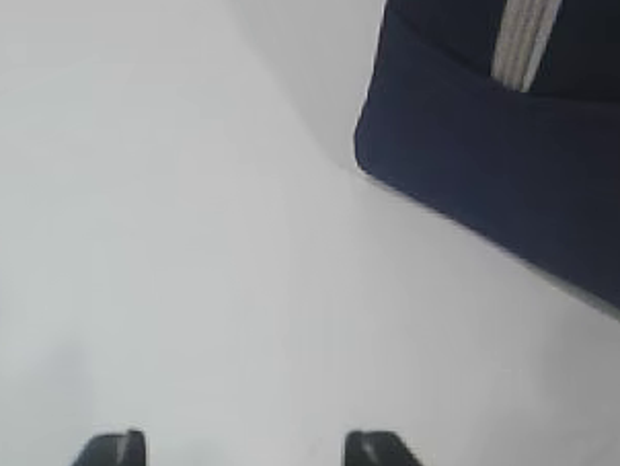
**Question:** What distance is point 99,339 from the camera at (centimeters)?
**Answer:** 33.6 cm

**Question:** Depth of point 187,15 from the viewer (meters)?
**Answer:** 0.433 m

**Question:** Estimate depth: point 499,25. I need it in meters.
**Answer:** 0.267 m

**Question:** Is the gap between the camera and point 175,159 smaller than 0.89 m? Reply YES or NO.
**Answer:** YES

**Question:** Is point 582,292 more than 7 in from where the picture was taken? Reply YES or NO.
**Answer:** YES

